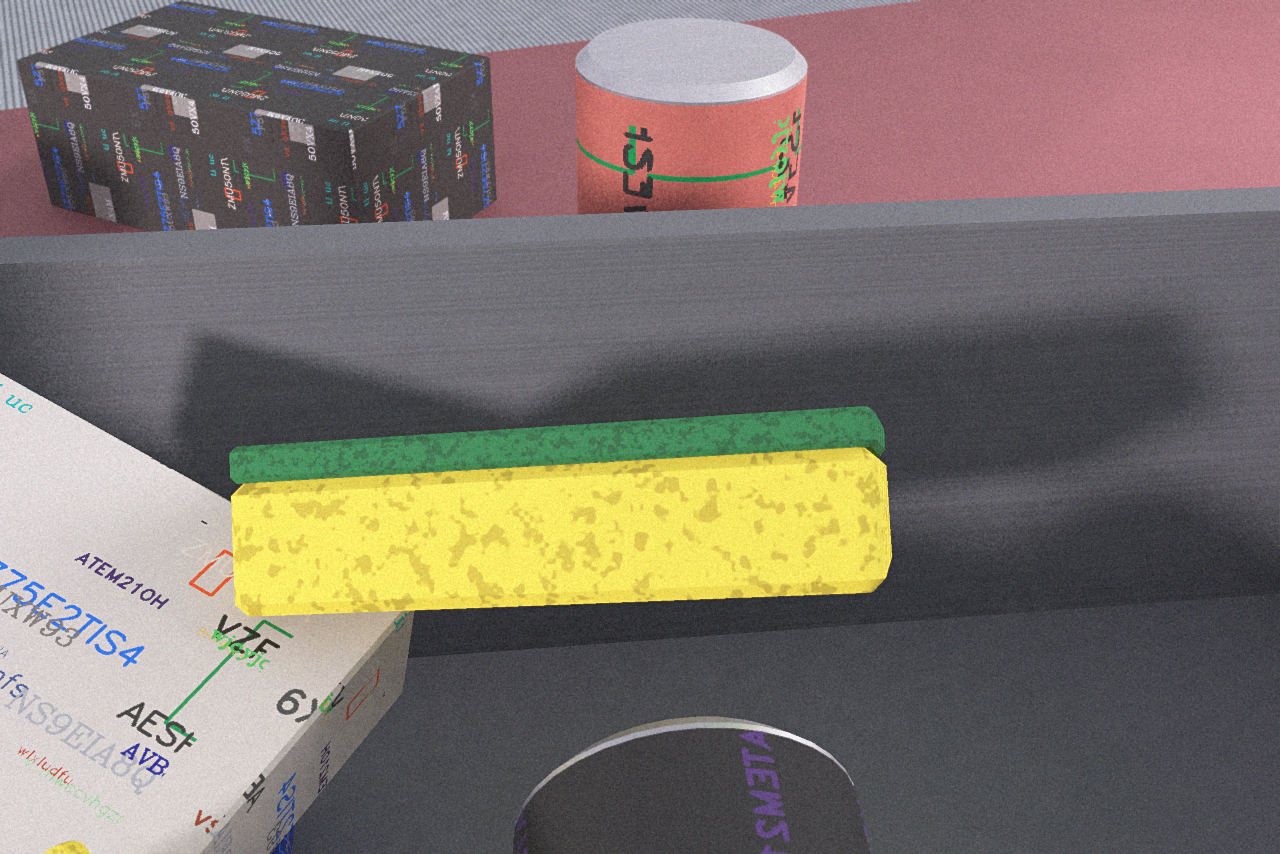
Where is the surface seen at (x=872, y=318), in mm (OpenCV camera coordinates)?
(54, -25, 315)

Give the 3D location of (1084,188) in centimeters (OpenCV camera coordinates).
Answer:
(20.2, -10.8, 62.0)

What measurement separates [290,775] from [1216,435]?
245 mm

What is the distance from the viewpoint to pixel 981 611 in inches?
14.57

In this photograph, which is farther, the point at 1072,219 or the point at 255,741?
the point at 1072,219

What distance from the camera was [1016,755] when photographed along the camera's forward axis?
1.079 ft

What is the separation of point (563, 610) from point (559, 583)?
145mm

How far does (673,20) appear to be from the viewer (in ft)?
1.506

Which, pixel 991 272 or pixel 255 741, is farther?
pixel 991 272

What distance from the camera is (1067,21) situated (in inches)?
32.73

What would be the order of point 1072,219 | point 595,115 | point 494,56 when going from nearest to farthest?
point 1072,219
point 595,115
point 494,56

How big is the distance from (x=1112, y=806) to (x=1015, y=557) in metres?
0.070

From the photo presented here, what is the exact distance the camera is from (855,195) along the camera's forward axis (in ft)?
2.004

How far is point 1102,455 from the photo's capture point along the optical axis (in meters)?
0.345

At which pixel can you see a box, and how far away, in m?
(258,124), 0.512 m

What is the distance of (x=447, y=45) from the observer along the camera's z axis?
359.5 cm

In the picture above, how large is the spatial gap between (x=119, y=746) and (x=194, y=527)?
0.144ft

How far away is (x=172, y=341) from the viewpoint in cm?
29.7
